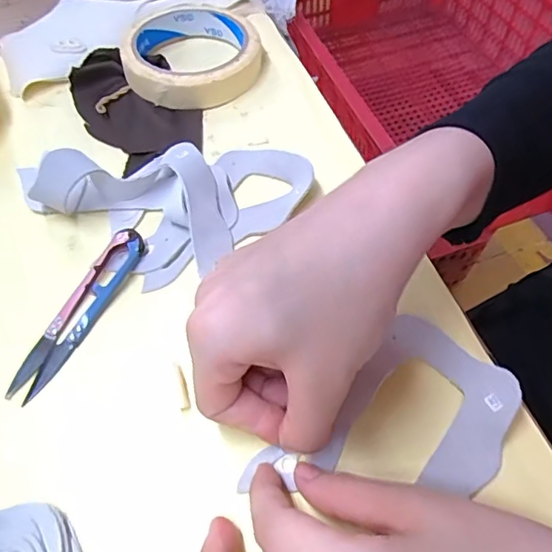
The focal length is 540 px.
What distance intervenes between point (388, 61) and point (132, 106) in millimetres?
775

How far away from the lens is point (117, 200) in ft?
1.049

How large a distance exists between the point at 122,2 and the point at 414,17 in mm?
828

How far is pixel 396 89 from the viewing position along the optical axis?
973 mm

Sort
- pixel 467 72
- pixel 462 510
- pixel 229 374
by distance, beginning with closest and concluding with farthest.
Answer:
pixel 462 510
pixel 229 374
pixel 467 72

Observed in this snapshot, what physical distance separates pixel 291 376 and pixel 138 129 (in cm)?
22.7

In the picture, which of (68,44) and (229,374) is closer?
(229,374)

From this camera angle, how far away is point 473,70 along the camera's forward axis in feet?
3.240

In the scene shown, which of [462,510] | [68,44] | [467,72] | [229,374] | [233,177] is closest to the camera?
[462,510]

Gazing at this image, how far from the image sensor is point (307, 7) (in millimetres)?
1014

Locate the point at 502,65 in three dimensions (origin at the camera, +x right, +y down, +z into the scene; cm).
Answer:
(41.7, -39.0, 98.0)

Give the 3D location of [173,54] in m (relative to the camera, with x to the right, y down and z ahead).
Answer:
(-0.078, -0.169, 0.405)

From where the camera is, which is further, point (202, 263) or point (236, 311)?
point (202, 263)

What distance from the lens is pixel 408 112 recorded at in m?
0.948

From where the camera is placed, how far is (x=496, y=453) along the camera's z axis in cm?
23.6

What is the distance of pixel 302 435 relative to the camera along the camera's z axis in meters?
0.218

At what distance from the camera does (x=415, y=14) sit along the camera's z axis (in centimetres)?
109.3

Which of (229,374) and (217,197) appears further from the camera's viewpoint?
(217,197)

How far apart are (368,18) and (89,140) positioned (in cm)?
89.5

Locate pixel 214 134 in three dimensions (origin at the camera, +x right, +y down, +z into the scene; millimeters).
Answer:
(-41, -95, 359)

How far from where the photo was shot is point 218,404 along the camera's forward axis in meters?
0.224

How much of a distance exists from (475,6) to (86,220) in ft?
3.149

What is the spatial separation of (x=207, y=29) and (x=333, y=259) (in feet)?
0.969
